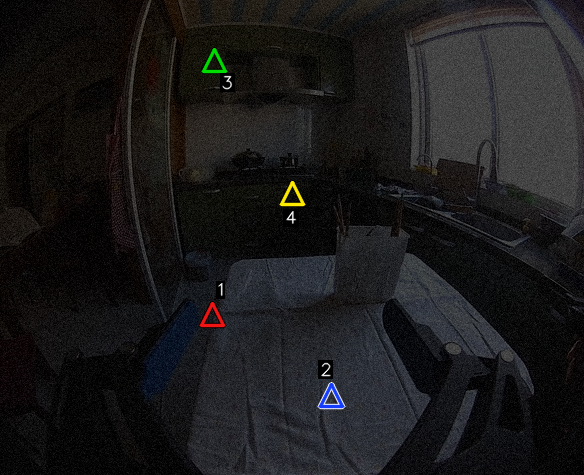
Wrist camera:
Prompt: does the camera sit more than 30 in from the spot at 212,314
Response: Yes.

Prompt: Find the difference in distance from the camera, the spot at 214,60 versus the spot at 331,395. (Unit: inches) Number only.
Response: 49.3

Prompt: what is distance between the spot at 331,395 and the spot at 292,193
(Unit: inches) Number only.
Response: 73.9

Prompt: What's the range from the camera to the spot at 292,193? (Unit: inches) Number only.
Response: 79.7

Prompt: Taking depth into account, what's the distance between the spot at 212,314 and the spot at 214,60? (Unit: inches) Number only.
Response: 86.5

